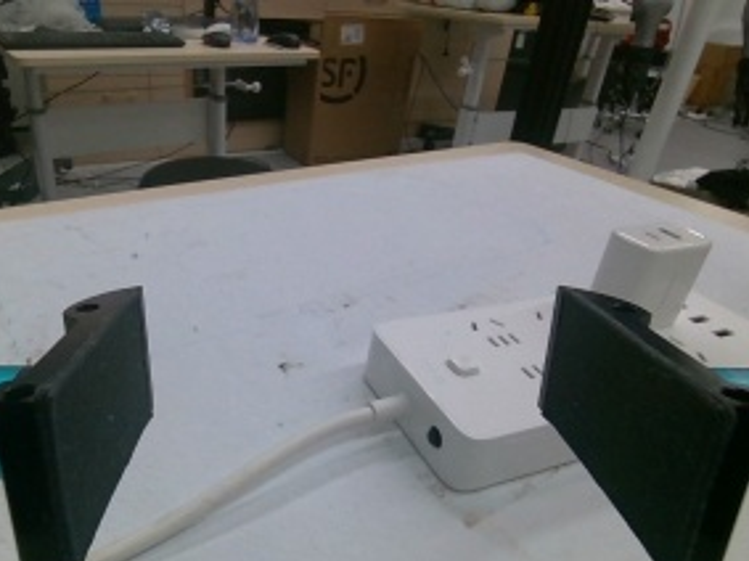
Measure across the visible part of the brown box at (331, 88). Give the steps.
True size ≈ 58.5 cm
Edge pixels: (288, 84), (407, 95)
Size in pixels = √((407 - 288)² + (95 - 84)²) = 120 px
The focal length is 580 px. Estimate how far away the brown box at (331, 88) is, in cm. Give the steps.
Distance from the camera = focal length · true size / size in pixels = 580 · 58.5 / 120 = 282.8 cm
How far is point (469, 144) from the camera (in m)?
2.31
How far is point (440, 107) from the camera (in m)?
2.94
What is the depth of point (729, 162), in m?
2.95
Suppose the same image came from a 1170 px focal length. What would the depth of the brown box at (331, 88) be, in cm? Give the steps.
Distance from the camera = focal length · true size / size in pixels = 1170 · 58.5 / 120 = 570.4 cm
